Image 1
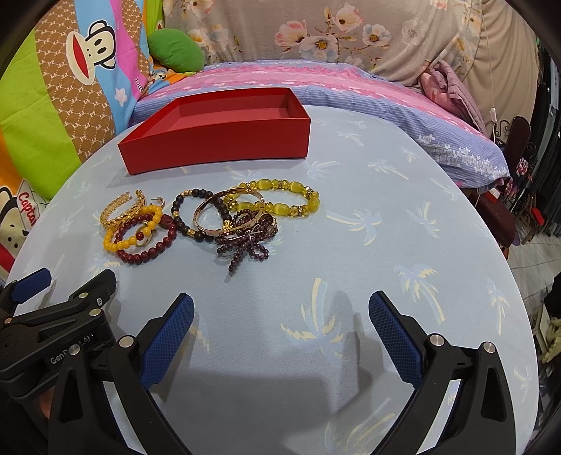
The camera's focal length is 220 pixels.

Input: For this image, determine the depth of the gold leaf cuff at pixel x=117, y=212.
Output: 18.7 centimeters.
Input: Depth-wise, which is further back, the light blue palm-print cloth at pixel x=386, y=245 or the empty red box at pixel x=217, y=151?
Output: Looks like the empty red box.
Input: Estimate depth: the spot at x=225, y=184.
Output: 21.2 centimeters.
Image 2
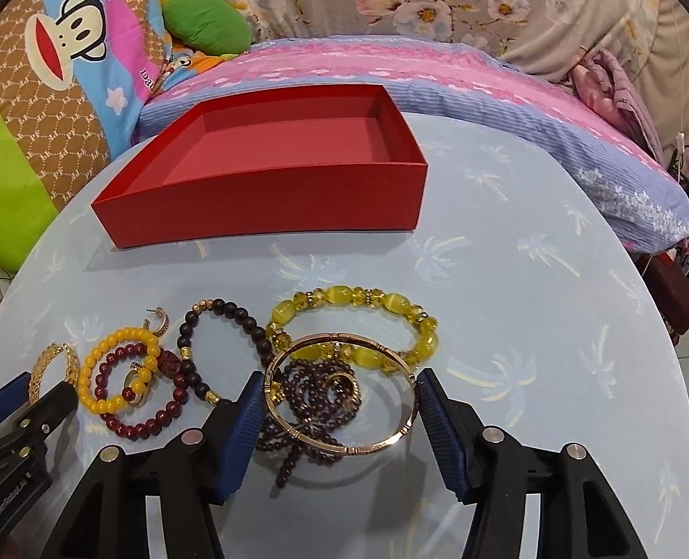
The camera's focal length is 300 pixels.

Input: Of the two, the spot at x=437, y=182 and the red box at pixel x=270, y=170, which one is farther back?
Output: The spot at x=437, y=182, it's more distant.
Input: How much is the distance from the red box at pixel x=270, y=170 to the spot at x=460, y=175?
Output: Somewhere around 17.8 centimeters.
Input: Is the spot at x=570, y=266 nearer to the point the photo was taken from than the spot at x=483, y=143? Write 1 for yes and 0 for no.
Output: 1
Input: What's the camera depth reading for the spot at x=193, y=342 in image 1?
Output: It's about 11.2 centimeters away.
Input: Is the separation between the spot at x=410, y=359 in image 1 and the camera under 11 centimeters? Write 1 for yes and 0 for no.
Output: 1
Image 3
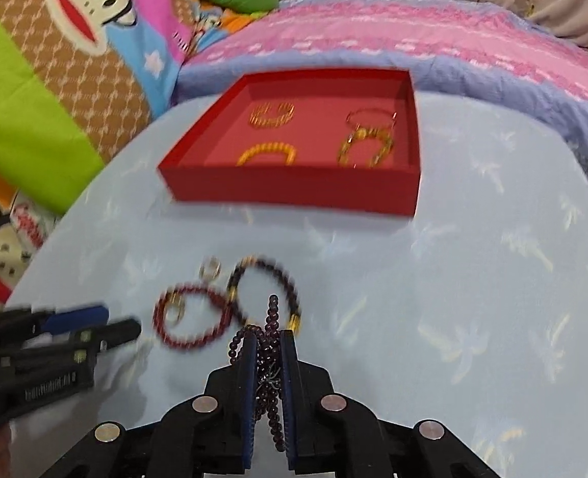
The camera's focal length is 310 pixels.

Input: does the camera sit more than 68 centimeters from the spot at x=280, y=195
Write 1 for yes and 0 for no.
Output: 0
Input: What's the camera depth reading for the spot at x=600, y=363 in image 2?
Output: Roughly 12.8 centimeters.
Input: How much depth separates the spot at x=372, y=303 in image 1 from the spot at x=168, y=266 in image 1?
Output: 3.7 centimeters, approximately.
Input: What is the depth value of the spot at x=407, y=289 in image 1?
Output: 13.5 centimeters.
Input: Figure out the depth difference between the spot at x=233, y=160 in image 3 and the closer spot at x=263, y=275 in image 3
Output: Around 11.1 centimeters, I think.
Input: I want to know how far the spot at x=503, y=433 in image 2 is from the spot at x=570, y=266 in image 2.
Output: 17.5 centimeters or so.
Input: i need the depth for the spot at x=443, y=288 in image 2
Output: About 16.7 centimeters.
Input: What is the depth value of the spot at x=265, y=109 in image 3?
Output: I'd estimate 42.1 centimeters.
